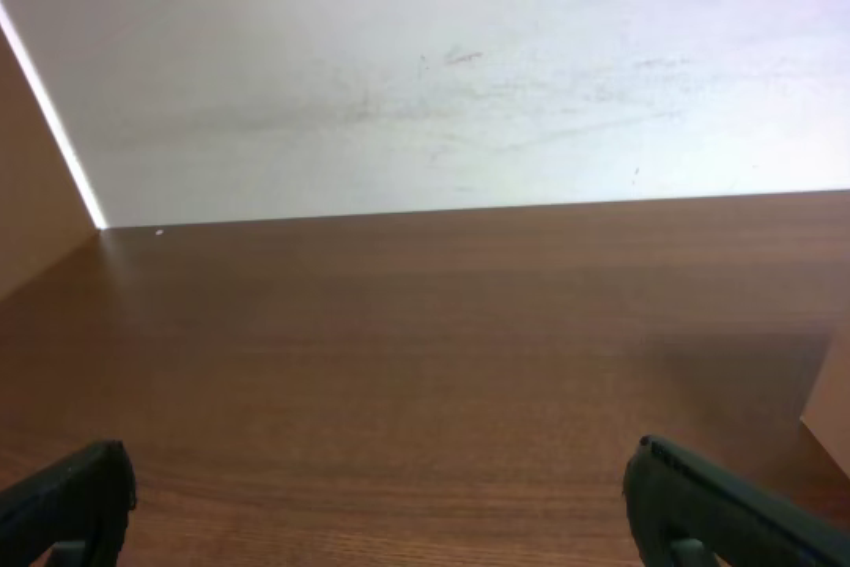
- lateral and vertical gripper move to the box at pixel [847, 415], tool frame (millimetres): right: 231, then down: 98
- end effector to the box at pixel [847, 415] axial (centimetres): 12.9
